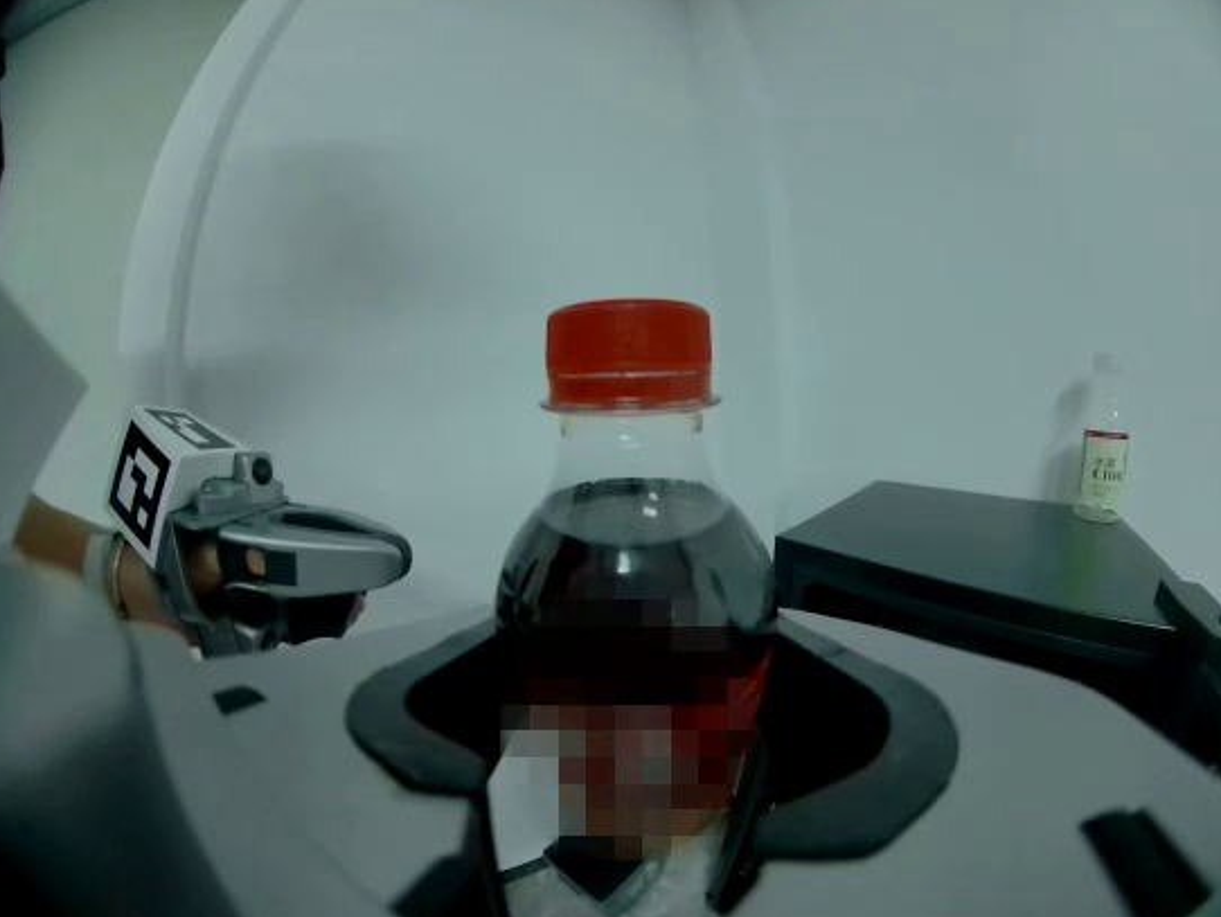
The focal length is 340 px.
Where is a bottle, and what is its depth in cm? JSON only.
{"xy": [636, 586], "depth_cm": 5.3}
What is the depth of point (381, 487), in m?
0.38
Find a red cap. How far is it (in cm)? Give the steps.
Location: (616, 352)
Edge pixels: (628, 300), (630, 408)
Size in pixels = √((630 − 628)² + (408 − 300)²) = 108 px
Actual size ≈ 1.9 cm
Depth = focal length × actual size ÷ size in pixels = 340 × 1.9 ÷ 108 = 6.0 cm
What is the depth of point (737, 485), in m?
0.70
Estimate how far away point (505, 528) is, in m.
0.48
